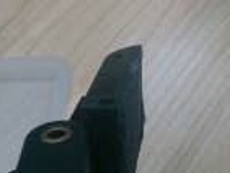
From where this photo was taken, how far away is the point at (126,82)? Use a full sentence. In camera coordinates, the point at (126,82) has a depth of 3.4 inches.
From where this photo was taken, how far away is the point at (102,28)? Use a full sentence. In camera coordinates, the point at (102,28) has a depth of 9.3 inches.
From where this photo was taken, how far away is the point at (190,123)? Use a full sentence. In camera coordinates, the point at (190,123) has a depth of 7.4 inches.
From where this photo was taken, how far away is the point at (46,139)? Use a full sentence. In camera coordinates, the point at (46,139) has a depth of 2.9 inches.
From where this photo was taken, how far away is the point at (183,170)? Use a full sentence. In camera coordinates, the point at (183,170) has a depth of 6.9 inches.
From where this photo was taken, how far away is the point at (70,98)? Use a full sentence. In camera coordinates, the point at (70,98) has a depth of 8.3 inches.
